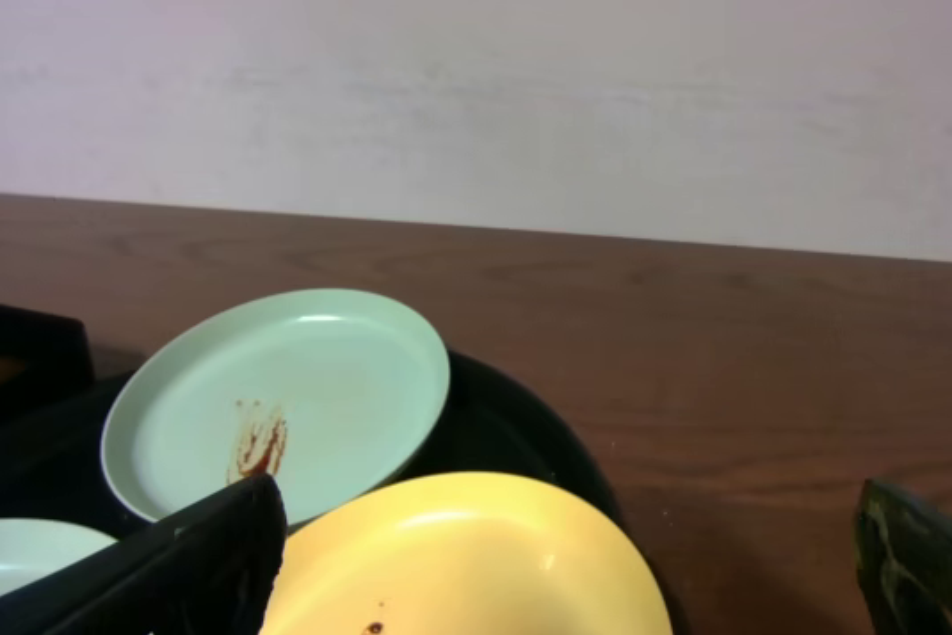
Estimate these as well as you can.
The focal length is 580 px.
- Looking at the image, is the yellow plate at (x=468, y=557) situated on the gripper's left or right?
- left
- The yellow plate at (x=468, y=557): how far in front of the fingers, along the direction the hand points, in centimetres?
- ~11.8 cm
